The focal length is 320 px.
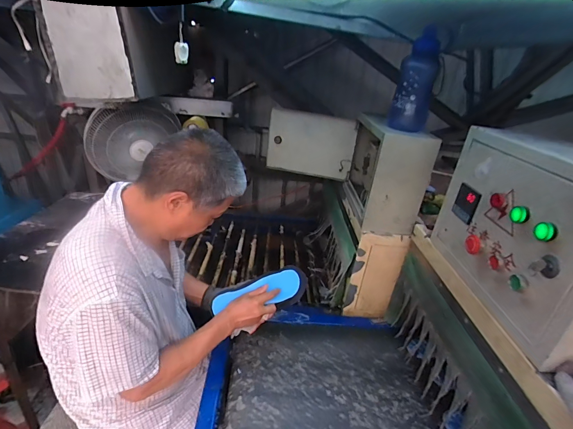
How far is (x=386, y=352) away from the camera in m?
1.003

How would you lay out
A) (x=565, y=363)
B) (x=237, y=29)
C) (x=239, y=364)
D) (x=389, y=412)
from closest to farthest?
(x=565, y=363) < (x=389, y=412) < (x=239, y=364) < (x=237, y=29)

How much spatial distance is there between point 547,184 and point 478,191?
16.1cm

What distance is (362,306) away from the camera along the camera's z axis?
1.181 m

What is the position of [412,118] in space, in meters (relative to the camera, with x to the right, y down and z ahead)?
(0.403, -0.307, 1.026)

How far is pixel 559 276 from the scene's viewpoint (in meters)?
0.500

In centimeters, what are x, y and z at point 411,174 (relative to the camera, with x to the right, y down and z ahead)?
(38.7, -12.2, 99.3)

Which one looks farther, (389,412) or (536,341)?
(389,412)

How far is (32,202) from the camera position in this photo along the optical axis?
1.726 m

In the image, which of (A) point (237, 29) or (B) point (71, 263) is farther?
(A) point (237, 29)

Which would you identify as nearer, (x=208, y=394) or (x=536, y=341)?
(x=536, y=341)

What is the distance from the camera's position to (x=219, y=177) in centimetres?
67.7

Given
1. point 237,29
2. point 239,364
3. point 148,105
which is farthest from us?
point 237,29

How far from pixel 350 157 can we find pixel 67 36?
45.62 inches

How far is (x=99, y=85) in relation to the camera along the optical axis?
1.195 metres

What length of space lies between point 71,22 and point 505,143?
4.536ft

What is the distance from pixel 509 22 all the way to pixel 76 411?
1540 millimetres

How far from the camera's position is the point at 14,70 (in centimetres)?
176.4

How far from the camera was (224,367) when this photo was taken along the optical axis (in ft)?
2.954

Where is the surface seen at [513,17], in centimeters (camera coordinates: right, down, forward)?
(61.0, -53.0, 86.3)

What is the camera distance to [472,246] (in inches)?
26.98

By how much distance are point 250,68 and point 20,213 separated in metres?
1.506

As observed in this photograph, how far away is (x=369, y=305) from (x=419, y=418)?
15.58 inches
